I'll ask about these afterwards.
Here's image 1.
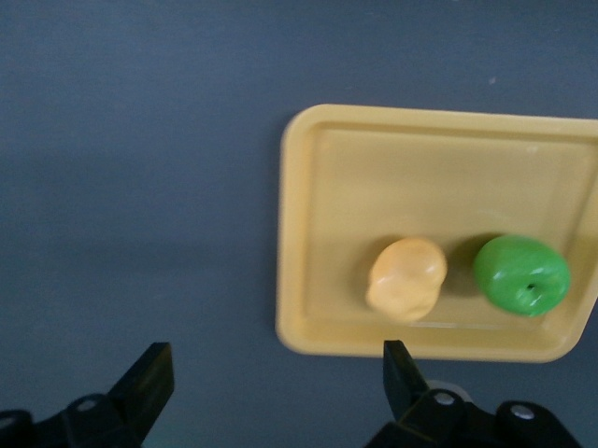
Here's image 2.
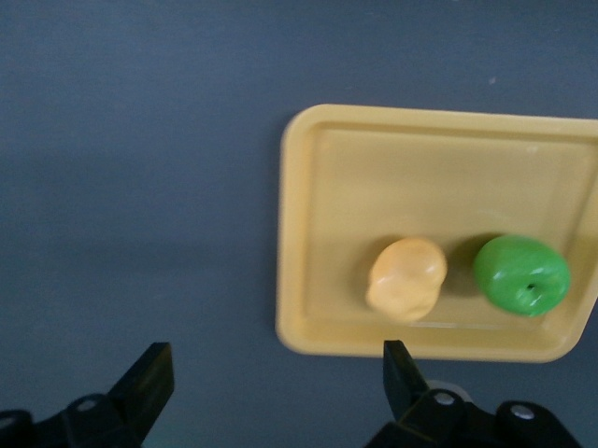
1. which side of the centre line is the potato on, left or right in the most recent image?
Right.
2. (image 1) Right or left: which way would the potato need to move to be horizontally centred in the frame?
Left.
